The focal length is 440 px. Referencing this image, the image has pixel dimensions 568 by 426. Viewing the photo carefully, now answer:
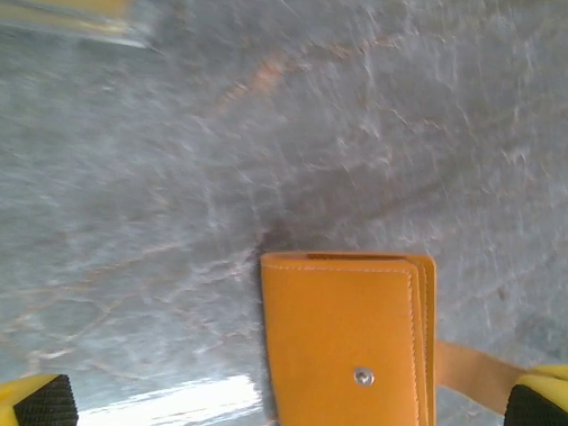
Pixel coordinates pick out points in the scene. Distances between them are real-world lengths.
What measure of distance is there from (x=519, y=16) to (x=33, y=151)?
0.999 ft

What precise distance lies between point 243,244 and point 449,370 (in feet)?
0.359

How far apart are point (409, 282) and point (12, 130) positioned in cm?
15.5

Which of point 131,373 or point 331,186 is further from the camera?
point 331,186

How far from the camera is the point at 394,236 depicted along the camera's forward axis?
25.9 centimetres

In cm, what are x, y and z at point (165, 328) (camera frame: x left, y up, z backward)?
(5.2, -5.1, -19.1)

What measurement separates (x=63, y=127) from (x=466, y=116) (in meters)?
0.231

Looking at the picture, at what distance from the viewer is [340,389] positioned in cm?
19.5

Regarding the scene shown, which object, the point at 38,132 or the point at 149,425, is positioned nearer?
the point at 38,132

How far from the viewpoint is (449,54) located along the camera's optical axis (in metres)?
0.267

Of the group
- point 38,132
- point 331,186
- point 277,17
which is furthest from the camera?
point 331,186

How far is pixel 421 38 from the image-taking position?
254 millimetres

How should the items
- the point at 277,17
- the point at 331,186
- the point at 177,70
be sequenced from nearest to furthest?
1. the point at 177,70
2. the point at 277,17
3. the point at 331,186

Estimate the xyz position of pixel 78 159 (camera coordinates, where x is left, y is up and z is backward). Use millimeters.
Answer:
(78, 20, -168)

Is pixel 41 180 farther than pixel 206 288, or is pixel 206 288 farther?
pixel 206 288

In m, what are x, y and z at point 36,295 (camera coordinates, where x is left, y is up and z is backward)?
(0.093, -0.031, -0.164)

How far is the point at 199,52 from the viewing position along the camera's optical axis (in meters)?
0.189

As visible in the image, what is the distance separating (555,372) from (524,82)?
8.75 inches

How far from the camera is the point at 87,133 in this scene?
169 millimetres

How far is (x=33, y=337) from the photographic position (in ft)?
0.539

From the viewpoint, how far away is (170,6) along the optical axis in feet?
0.592

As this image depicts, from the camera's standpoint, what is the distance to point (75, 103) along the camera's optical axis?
16.6cm

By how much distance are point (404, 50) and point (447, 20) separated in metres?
0.040
